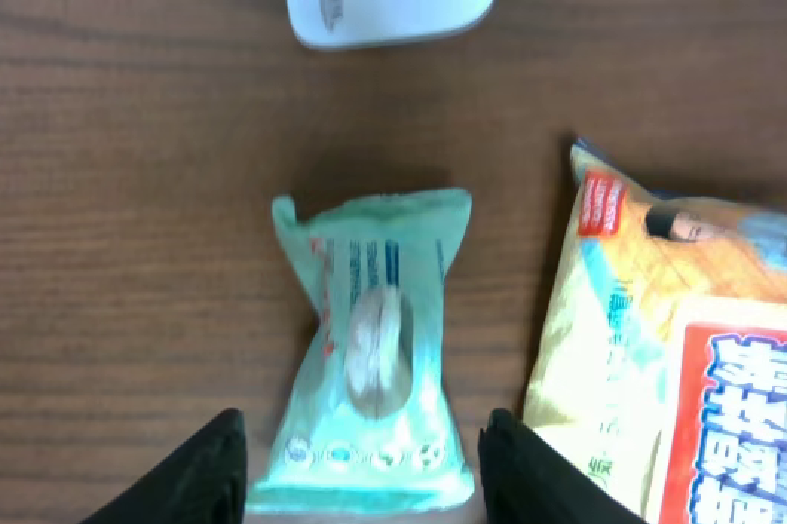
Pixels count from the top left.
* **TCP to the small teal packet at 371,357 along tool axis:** 5.9 centimetres
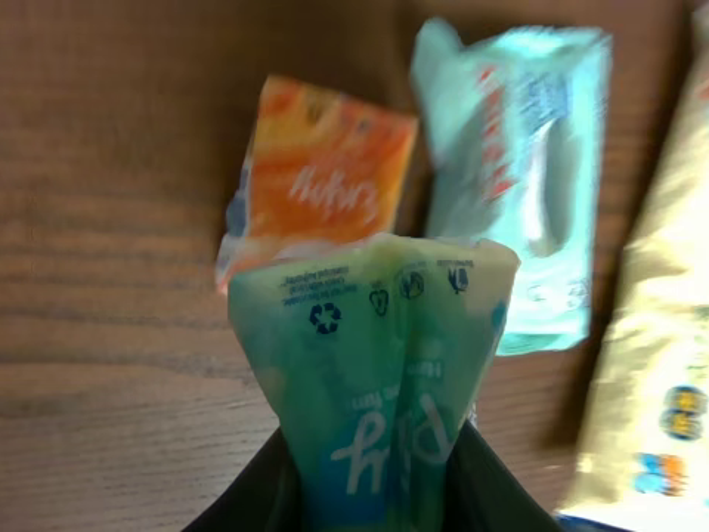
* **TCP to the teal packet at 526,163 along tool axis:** 8.1 centimetres
